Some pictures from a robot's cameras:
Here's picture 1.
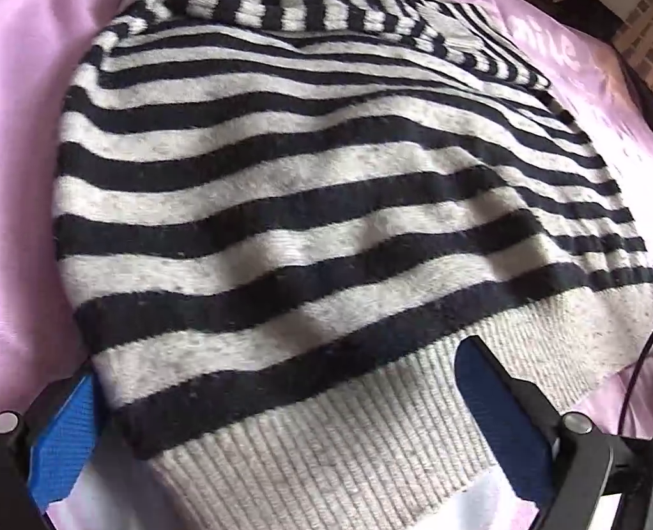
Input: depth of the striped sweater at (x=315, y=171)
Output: Looks like 141 mm.
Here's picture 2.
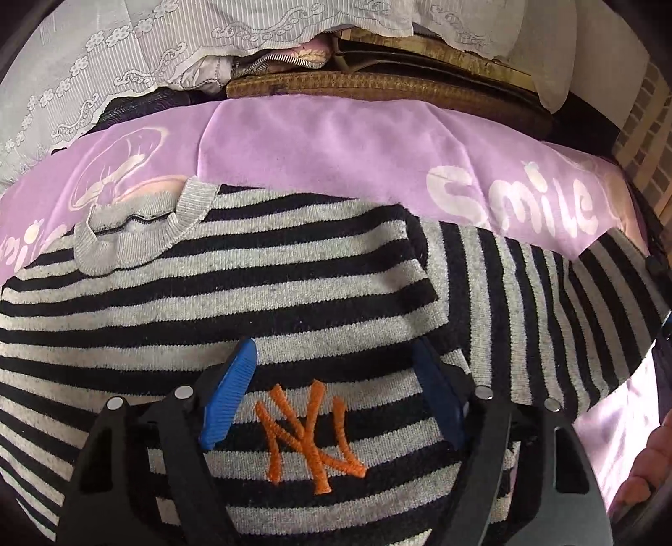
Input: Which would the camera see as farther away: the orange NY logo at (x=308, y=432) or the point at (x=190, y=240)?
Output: My answer is the point at (x=190, y=240).
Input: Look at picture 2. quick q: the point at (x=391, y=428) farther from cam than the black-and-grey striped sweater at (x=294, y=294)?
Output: No
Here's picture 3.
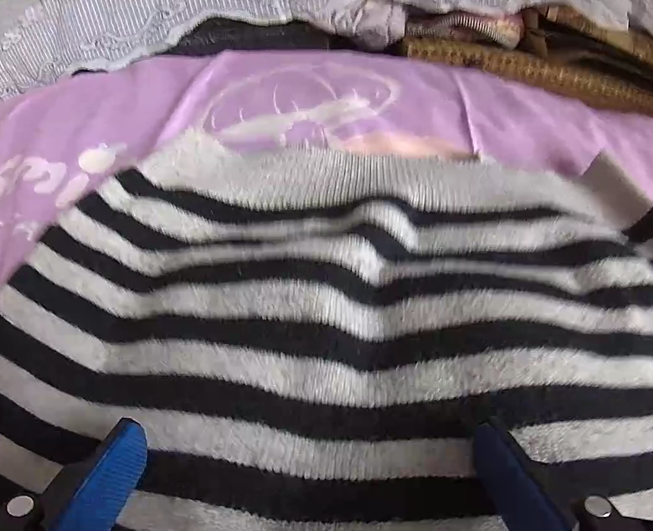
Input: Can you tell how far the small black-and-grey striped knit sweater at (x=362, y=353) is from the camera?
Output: 137 mm.
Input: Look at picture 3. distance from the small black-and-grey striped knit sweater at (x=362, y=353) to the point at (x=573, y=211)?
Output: I get 161 mm.
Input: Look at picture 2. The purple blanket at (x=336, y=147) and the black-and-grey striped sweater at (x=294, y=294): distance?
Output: Somewhere around 124 mm.
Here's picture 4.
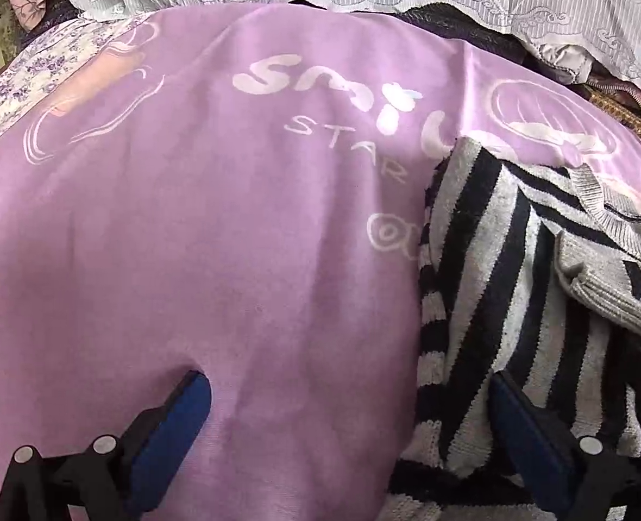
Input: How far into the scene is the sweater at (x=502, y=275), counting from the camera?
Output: About 121 mm.
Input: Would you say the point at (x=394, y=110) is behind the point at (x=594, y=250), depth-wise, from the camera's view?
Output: Yes
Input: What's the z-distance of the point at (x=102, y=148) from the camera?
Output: Close to 184 mm.
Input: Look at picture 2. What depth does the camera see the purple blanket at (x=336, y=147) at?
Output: Roughly 186 mm from the viewpoint.
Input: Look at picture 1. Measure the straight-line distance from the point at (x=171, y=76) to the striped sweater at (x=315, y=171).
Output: approx 76 mm
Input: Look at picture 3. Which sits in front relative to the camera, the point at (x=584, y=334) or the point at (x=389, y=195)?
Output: It looks like the point at (x=584, y=334) is nearer.
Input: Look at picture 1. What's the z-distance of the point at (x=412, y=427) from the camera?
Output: I'd say 109 mm.
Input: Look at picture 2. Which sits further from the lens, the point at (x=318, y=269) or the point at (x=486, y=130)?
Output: The point at (x=486, y=130) is further away.
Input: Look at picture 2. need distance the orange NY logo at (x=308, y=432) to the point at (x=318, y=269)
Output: approx 84 mm
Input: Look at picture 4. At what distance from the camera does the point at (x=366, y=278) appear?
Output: Somewhere near 144 mm.
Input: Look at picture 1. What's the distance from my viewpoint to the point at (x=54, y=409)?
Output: The camera is 68 mm from the point at (x=54, y=409).
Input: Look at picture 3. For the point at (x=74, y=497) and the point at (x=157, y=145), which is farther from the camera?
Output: The point at (x=157, y=145) is more distant.
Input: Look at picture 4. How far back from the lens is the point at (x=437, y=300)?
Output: The point at (x=437, y=300) sits about 130 mm away.
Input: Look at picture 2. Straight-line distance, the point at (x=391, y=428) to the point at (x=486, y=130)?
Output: About 283 mm apart.
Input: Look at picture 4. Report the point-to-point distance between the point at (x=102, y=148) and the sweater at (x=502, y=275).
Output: My estimate is 246 mm.
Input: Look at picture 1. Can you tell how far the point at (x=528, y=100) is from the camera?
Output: Roughly 298 mm from the viewpoint.
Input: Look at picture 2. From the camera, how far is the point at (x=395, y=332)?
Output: Looks like 122 mm.
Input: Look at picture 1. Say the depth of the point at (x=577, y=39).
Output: Maybe 507 mm.
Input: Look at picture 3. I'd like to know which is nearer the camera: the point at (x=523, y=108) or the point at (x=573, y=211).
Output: That's the point at (x=573, y=211).
